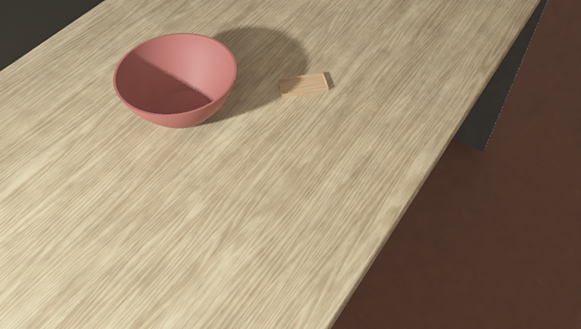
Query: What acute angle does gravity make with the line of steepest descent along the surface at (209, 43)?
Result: about 15 degrees
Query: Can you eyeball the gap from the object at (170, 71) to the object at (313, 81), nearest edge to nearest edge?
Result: about 110mm
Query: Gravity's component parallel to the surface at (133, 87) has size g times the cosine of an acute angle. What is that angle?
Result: about 32 degrees
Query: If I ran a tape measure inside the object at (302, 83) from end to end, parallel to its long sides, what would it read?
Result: about 92mm
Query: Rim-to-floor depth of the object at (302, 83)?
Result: about 8mm
